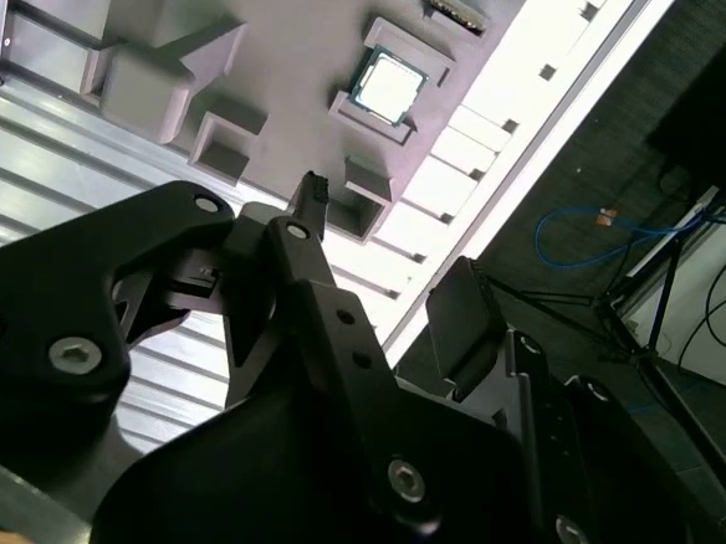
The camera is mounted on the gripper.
Q: Estimate the distance between the camera and the cpu seen at (388, 86). I need it in cm. Reply in plain English.
A: The cpu seen at (388, 86) lies at roughly 30.4 cm from the camera.
Q: Which has more distance from the camera: the table seen at (29, 138) or point (169, 126)? Reply in plain English.
A: Comparing the table seen at (29, 138) and point (169, 126), the more distant object is the table seen at (29, 138).
Q: I'd like the distance from the camera to the tray seen at (291, 51). I need it in cm. Reply in plain English.
A: The tray seen at (291, 51) lies at roughly 30.4 cm from the camera.
